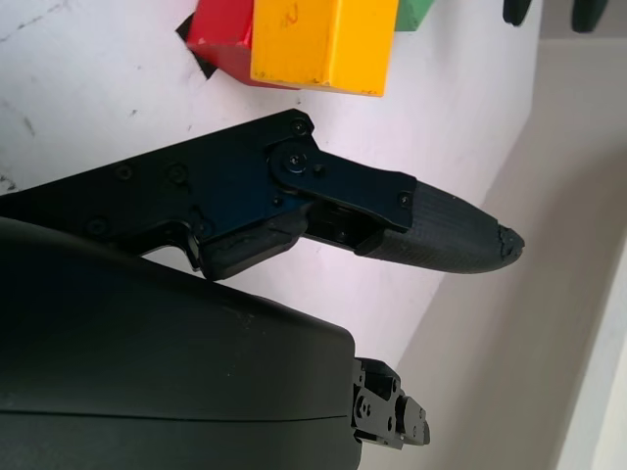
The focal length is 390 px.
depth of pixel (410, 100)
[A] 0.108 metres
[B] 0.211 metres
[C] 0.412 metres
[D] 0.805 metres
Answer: C
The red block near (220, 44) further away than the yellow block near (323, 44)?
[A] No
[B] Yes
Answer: B
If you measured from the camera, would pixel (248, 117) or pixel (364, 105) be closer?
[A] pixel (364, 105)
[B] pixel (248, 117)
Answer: B
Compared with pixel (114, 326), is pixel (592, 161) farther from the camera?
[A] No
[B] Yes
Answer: B
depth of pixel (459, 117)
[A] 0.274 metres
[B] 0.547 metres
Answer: B
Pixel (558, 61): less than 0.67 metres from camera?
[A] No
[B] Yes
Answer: A
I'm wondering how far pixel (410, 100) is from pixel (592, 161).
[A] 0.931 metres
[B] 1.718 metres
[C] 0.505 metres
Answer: A
